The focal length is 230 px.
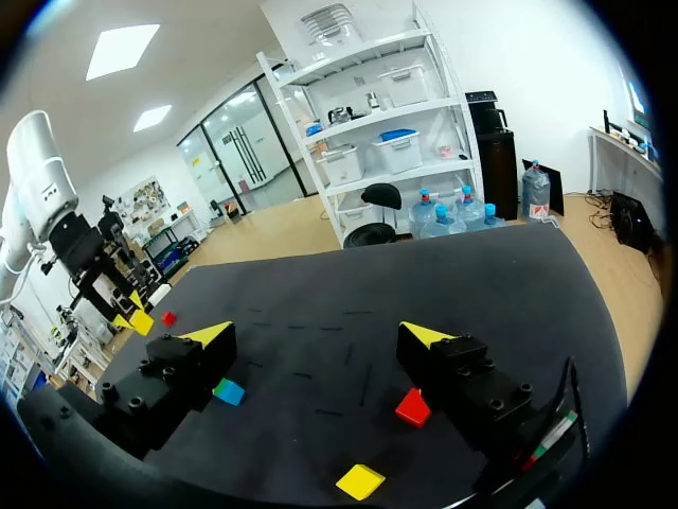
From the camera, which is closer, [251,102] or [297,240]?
[297,240]

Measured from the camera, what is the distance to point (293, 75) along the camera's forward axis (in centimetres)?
116.8

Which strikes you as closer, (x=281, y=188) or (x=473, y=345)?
(x=473, y=345)

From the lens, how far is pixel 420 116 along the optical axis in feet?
4.468

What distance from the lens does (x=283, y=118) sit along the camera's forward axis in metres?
2.955

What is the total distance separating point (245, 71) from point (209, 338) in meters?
3.906

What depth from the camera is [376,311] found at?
32.3 cm

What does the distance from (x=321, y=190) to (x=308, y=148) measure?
1.052 feet

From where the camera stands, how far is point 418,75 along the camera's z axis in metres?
0.853

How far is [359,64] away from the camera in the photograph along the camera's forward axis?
1275mm

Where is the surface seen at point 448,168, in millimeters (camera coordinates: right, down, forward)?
(780, -495, 1187)

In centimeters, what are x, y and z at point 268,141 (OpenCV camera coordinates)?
(-89.8, -170.4, 326.3)

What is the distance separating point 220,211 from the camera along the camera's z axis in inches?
172.09

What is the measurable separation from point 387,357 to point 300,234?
2336 millimetres

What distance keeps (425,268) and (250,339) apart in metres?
0.332

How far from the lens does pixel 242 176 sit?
381.0 centimetres

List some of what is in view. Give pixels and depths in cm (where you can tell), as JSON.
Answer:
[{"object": "red cube", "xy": [413, 408], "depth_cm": 15.7}, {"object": "yellow cube", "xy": [361, 480]}]

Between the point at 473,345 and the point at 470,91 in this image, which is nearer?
the point at 473,345
